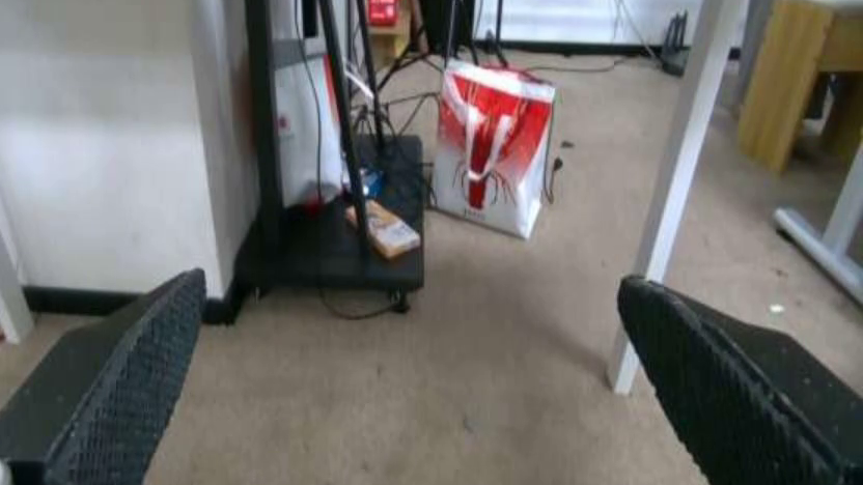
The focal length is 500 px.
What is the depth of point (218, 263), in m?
1.026
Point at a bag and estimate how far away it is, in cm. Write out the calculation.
Location: (495, 120)
Opposite edges: (436, 143), (546, 155)
Span in pixels = √((546 - 436)² + (155 - 143)²) = 111 px
True span ≈ 28.6 cm
Depth = focal length × true span / span in pixels = 500 × 28.6 / 111 = 128.8 cm
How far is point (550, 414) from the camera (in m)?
0.910
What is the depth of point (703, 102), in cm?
71.7
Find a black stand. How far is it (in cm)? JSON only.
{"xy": [304, 248], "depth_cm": 115.3}
